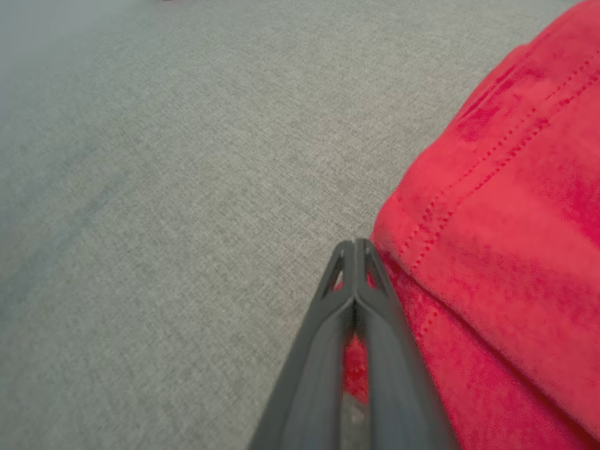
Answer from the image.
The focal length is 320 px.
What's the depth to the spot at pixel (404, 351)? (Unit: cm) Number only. 6
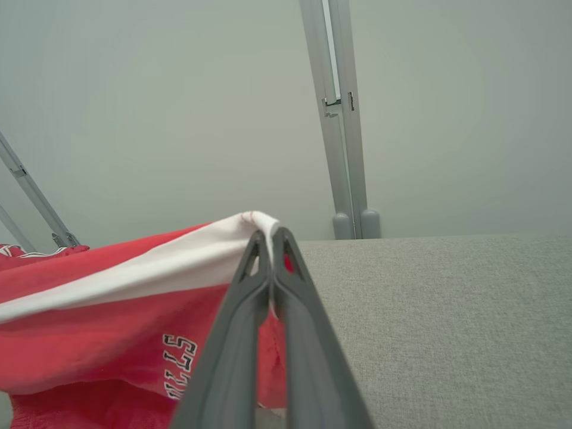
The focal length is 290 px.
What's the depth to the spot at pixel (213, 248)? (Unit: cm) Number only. 13
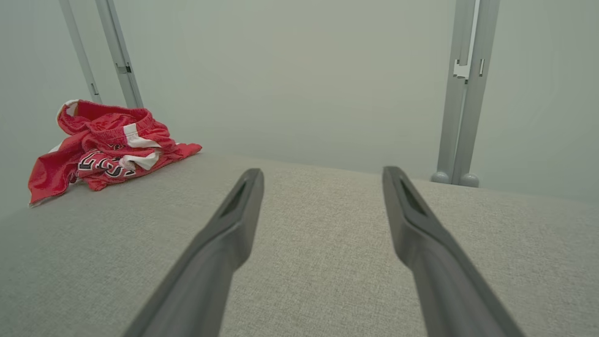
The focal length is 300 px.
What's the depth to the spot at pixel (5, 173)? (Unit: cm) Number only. 74
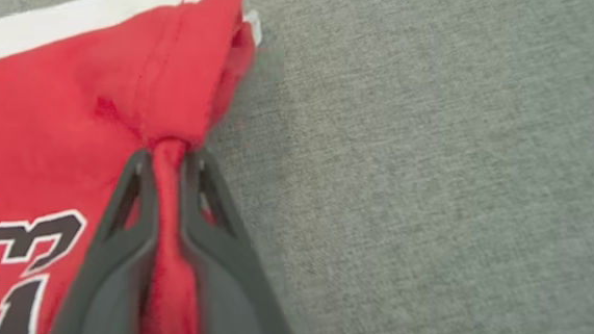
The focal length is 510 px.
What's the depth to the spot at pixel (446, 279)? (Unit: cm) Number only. 14
